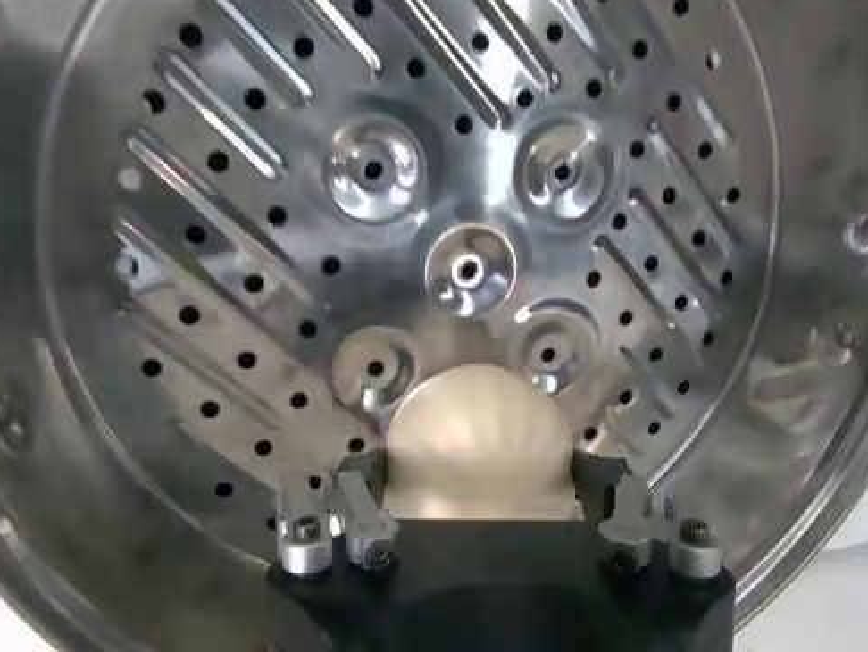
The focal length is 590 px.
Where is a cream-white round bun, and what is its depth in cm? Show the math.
Pixel: (474, 445)
Edge pixels: (388, 442), (572, 442)
Size in the image = 572 - 388 = 184 px
Actual size ≈ 7.2 cm
Distance = focal length · actual size / size in the image = 590 · 7.2 / 184 = 23.1 cm
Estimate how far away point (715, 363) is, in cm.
26.6
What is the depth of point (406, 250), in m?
0.21
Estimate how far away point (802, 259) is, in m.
0.24
